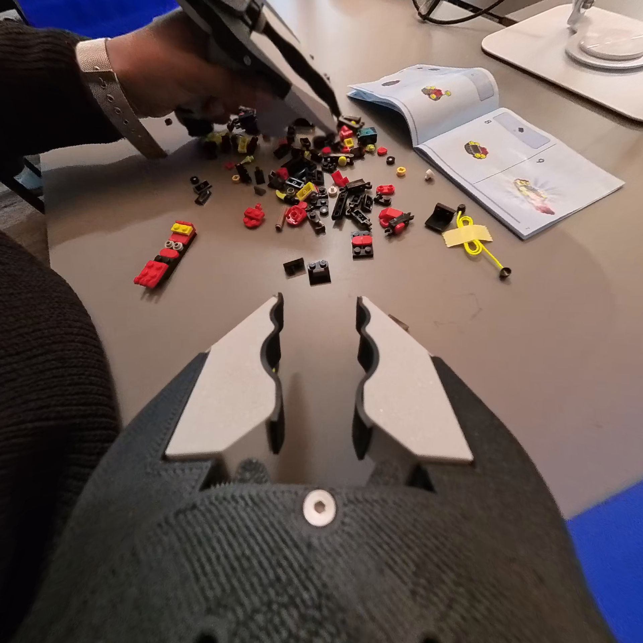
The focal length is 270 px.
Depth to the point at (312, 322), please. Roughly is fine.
~19 centimetres
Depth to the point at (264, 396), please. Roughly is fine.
~8 centimetres
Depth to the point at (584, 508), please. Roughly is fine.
~13 centimetres
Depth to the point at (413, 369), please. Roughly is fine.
~9 centimetres
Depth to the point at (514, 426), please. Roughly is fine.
~15 centimetres
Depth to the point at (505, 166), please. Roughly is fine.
~23 centimetres
